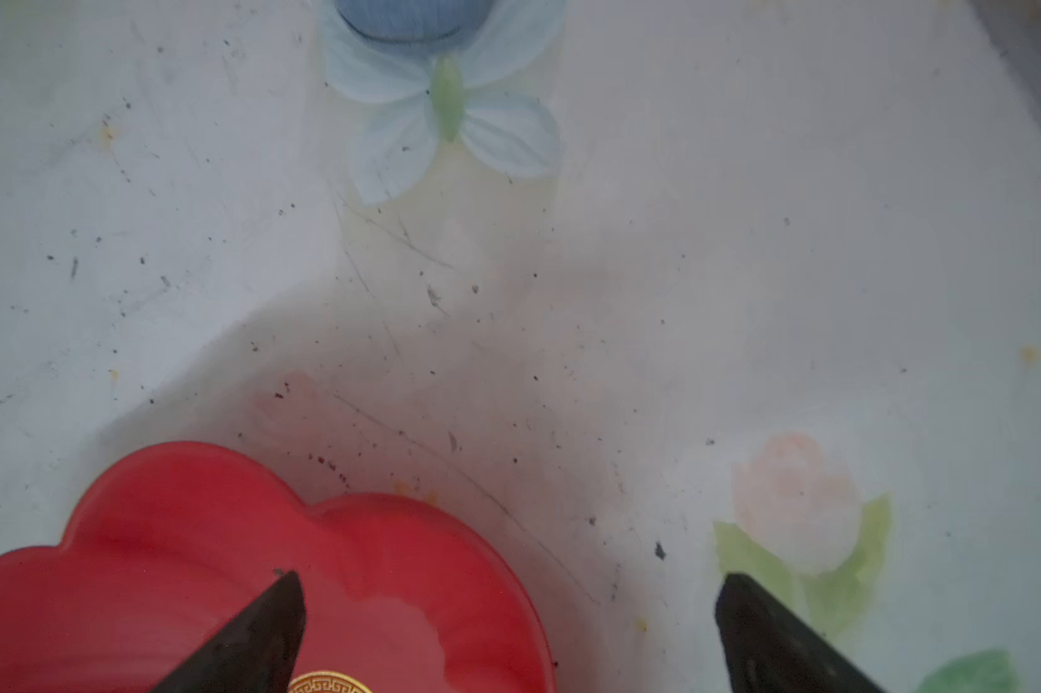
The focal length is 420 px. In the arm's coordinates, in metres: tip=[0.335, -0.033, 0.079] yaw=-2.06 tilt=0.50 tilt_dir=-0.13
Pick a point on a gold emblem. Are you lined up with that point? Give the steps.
Gold emblem: pixel (319, 690)
Going straight down, the gripper lands at: (541, 498)
Error right in the picture ≈ -0.091 m
Error up in the picture ≈ -0.079 m
Picture right, in the arm's axes = (cos(yaw), sin(yaw)) = (cos(-2.06), sin(-2.06)) = (-0.470, -0.883)
Picture up, in the arm's axes = (-sin(yaw), cos(yaw)) = (0.883, -0.470)
Move = error right × picture right + error up × picture up = -0.091 × (-0.470, -0.883) + (-0.079) × (0.883, -0.470) = (-0.027, 0.117) m
Target = tip + move = (0.335, -0.033) + (-0.027, 0.117) = (0.308, 0.084) m
Length of the move = √((-0.027)² + 0.117²) = 0.120 m
Lined up (within 0.02 m)? 0.120 ≥ 0.02, so no
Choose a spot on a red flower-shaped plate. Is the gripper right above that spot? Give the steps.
Red flower-shaped plate: pixel (72, 622)
Going straight down, the gripper lands at: (541, 498)
Error right in the picture ≈ -0.164 m
Error up in the picture ≈ -0.039 m
Picture right, in the arm's axes = (cos(yaw), sin(yaw)) = (cos(-2.06), sin(-2.06)) = (-0.470, -0.883)
Picture up, in the arm's axes = (-sin(yaw), cos(yaw)) = (0.883, -0.470)
Move = error right × picture right + error up × picture up = -0.164 × (-0.470, -0.883) + (-0.039) × (0.883, -0.470) = (0.043, 0.163) m
Target = tip + move = (0.335, -0.033) + (0.043, 0.163) = (0.378, 0.130) m
Length of the move = √(0.043² + 0.163²) = 0.169 m
Lined up (within 0.02 m)? 0.169 ≥ 0.02, so no
